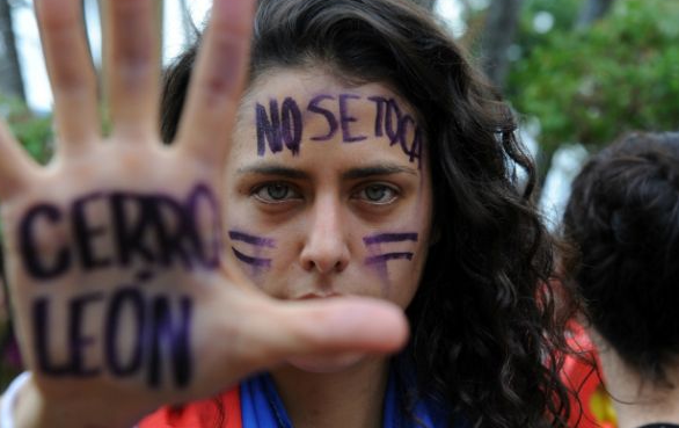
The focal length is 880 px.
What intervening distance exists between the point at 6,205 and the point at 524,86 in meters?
5.81

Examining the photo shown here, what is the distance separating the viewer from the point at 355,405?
202 cm

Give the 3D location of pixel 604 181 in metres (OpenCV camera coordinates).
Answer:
(0.82, -0.10, 2.74)

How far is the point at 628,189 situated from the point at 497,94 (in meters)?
0.58

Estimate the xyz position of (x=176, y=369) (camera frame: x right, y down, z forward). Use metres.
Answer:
(-0.22, 0.21, 1.20)

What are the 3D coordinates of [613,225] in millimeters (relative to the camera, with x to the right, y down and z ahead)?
(836, 35, 2689)

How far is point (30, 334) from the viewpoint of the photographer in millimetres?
1194

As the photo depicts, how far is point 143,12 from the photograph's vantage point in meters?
1.16

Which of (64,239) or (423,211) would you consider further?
(423,211)

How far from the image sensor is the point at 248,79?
1.95m

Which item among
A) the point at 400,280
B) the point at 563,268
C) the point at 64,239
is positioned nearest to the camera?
the point at 64,239

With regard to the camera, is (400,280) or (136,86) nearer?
(136,86)

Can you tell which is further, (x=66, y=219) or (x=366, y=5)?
(x=366, y=5)

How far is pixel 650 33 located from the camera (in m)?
5.45

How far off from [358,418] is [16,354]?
123 inches

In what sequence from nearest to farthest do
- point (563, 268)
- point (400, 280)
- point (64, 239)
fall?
point (64, 239) → point (400, 280) → point (563, 268)

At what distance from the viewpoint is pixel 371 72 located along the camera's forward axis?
1947 mm

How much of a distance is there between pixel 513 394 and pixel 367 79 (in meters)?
0.82

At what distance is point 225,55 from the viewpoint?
3.87 feet

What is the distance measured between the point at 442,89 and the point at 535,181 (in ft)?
1.45

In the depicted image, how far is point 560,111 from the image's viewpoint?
523 cm

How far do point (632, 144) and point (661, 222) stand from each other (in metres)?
0.36

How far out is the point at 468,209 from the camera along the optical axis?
2.07 m
